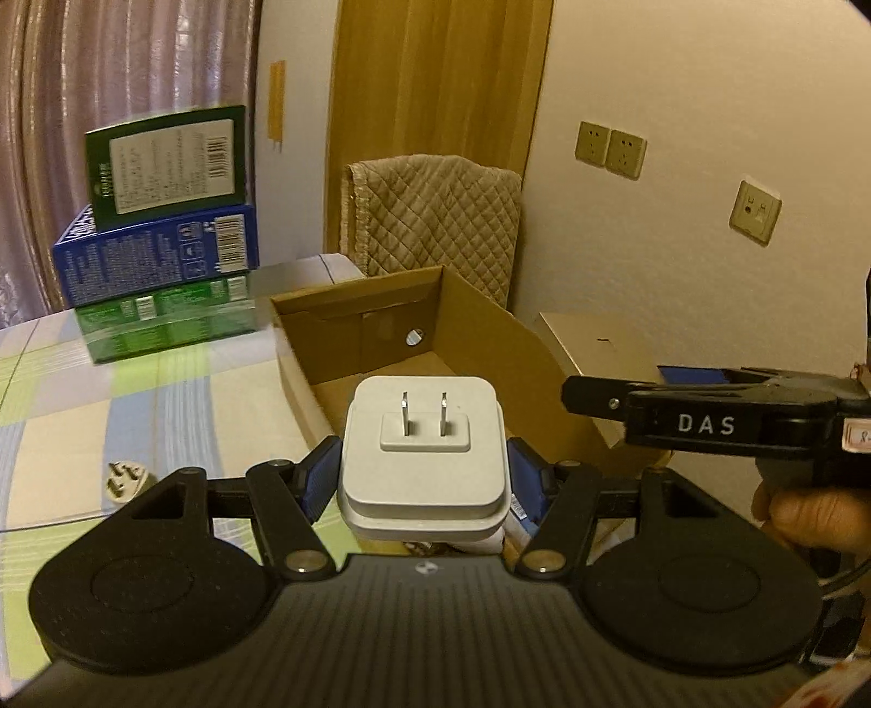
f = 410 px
the small beige plug depth estimate (mm) = 299
3D dist the checked tablecloth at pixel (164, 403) to the open cardboard box at pixel (490, 322) (mm) = 397
est. distance the quilted cover at pixel (436, 218) to the white square plug adapter at pixel (422, 463) (mm) = 726
the white square plug adapter width (mm) = 55
nearest pick (the quilted cover, the white square plug adapter) = white square plug adapter
estimated depth of the open cardboard box (mm) = 434
